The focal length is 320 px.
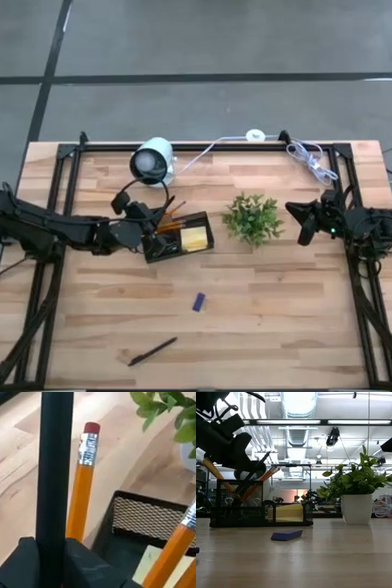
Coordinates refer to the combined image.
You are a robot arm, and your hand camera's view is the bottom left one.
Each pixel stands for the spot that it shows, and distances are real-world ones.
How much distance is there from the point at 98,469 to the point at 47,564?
0.834 feet

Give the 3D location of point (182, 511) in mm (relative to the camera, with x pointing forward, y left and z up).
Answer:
(246, -58, -16)

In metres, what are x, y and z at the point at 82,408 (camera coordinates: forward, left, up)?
(0.439, 0.023, 0.110)

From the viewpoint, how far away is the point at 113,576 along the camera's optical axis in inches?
3.05

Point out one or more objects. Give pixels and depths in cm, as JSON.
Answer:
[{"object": "thin black pen", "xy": [52, 446], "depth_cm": 9.3}]

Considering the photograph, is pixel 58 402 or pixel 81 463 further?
pixel 81 463

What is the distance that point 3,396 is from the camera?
44.7cm

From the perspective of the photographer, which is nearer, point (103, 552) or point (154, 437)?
point (103, 552)

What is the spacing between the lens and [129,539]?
0.278 metres

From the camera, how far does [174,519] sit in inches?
10.04

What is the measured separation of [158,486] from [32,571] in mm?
266

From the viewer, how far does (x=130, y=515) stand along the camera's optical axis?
10.75 inches

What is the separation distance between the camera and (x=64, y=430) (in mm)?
93

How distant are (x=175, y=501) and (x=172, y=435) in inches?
4.24

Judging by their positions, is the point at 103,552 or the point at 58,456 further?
the point at 103,552

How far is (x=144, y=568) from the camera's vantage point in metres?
0.255

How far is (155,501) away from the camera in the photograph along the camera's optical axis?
10.09 inches

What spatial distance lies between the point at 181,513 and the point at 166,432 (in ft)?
0.568
